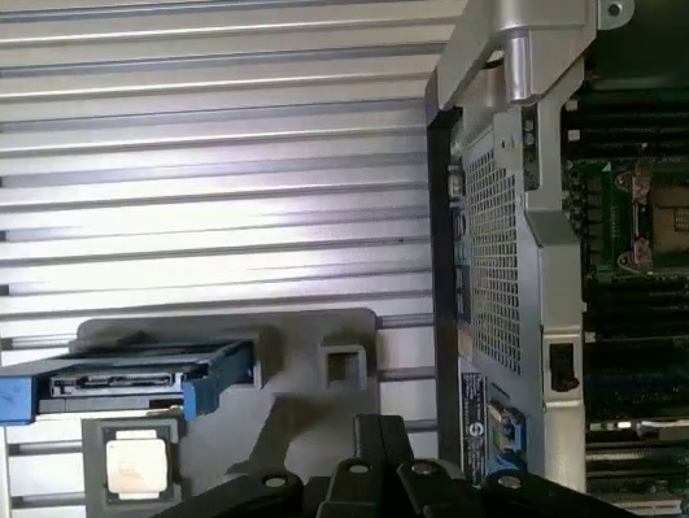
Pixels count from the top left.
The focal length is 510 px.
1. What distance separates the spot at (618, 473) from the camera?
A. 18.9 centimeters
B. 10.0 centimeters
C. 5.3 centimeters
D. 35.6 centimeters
D
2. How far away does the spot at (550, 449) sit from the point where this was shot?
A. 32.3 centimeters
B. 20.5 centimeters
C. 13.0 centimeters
B
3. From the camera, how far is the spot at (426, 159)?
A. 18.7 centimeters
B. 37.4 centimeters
B
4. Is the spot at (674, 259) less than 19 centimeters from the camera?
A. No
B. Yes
A
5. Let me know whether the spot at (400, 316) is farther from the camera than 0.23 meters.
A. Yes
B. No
A
